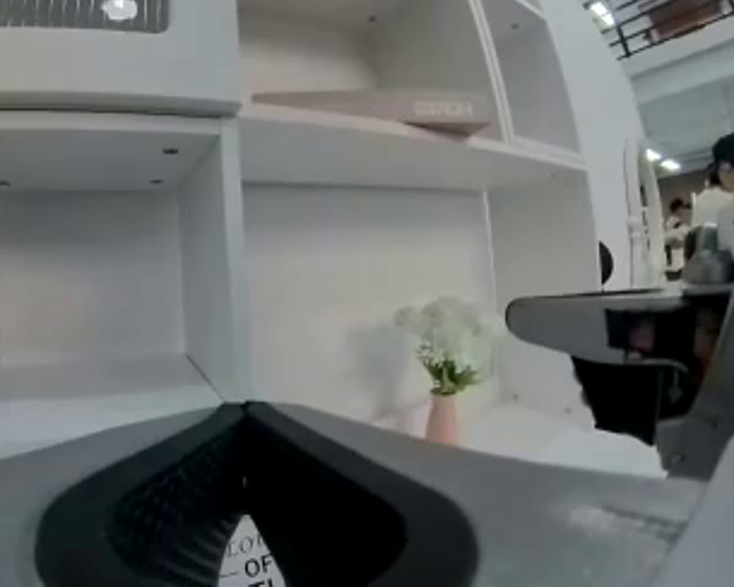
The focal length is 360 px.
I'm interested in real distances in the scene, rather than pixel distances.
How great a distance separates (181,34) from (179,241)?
29.1cm

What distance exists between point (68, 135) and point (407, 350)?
678mm

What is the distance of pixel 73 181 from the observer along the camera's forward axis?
304mm

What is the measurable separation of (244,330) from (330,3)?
0.560 m

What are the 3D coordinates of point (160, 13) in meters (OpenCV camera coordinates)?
(-0.153, -0.226, 0.204)

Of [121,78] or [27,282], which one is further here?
[27,282]

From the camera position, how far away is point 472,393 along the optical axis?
0.890m

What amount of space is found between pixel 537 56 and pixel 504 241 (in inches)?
16.85

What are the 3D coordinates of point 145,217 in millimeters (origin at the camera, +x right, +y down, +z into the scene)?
(-289, -95, 411)

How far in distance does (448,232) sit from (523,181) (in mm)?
189

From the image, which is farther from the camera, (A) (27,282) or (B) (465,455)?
(A) (27,282)

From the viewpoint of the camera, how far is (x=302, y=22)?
0.534 metres

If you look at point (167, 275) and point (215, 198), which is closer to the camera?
point (215, 198)

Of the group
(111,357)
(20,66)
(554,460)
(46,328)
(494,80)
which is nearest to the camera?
(20,66)

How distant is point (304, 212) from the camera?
588 mm

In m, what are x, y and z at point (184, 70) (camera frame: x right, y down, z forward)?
(-0.129, -0.167, 0.214)

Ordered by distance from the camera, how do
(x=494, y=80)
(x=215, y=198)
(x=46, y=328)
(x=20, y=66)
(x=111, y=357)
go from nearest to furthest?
(x=20, y=66) → (x=215, y=198) → (x=46, y=328) → (x=111, y=357) → (x=494, y=80)

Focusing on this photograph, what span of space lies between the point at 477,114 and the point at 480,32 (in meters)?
0.245

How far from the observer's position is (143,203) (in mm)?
406

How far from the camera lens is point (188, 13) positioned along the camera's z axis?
0.691 ft

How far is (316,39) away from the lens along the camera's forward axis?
575 millimetres

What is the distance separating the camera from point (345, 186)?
639mm

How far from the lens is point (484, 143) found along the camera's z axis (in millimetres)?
465
